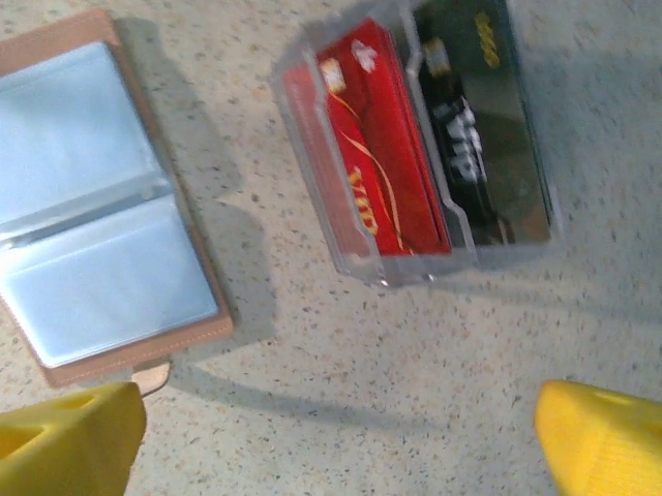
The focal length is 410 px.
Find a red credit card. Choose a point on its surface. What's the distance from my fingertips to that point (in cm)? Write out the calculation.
Where the fingertips would meet: at (338, 402), depth: about 9.3 cm
Red credit card: at (370, 113), depth: about 15.5 cm
Ahead = object depth - fingertip depth = 15.5 - 9.3 = 6.2 cm
Right of the fingertips: about 1.3 cm
Down from the fingertips: about -8.8 cm
Straight-line distance = sqrt(ahead^2 + right^2 + down^2) = sqrt(6.2^2 + 1.3^2 + (-8.8)^2) = 10.8 cm
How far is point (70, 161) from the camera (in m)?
0.180
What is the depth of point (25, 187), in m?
0.182
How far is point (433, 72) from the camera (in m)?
0.148
